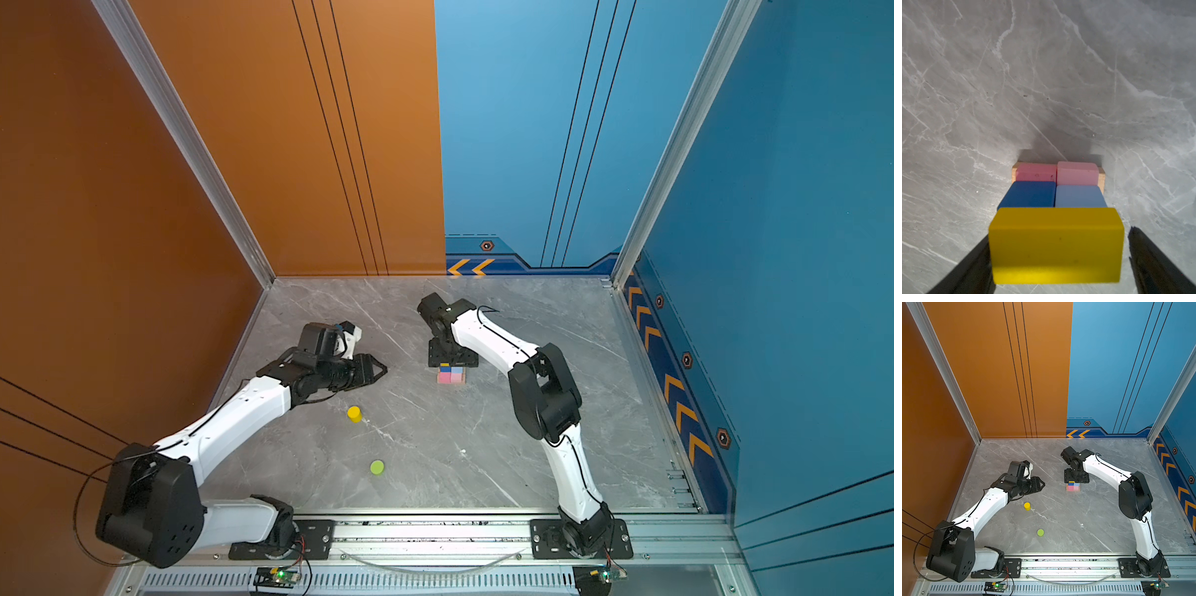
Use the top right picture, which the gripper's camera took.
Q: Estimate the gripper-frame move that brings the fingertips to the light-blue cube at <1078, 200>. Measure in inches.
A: 0.4 inches right, 0.6 inches up and 0.5 inches forward, relative to the hand.
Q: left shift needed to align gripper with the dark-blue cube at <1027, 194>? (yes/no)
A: Yes
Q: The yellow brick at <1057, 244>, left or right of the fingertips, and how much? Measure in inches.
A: 0.1 inches left, approximately.
